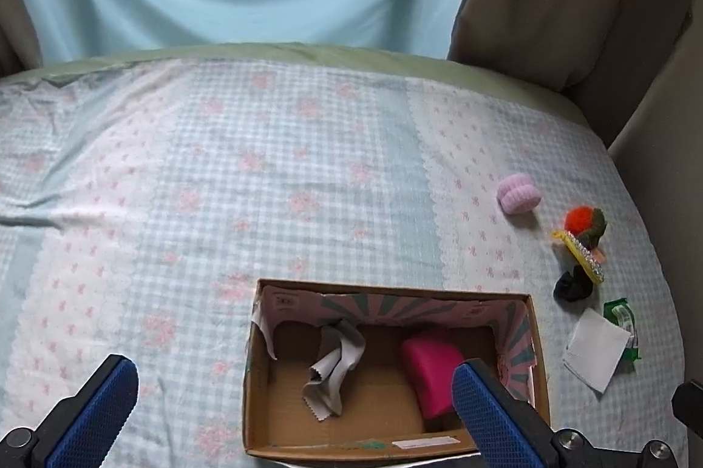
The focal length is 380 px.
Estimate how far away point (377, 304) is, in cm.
39.7
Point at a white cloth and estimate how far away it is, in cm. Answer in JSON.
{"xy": [595, 350], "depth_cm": 42.6}
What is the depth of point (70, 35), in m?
0.875
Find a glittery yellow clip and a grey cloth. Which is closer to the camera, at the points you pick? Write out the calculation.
Glittery yellow clip: at (582, 253), depth ≈ 43.5 cm
Grey cloth: at (336, 368), depth ≈ 38.8 cm
Compare the depths: 38.8 < 43.5
Answer: grey cloth
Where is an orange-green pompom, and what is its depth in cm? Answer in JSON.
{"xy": [588, 220], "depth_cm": 47.9}
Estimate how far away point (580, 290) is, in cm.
44.4
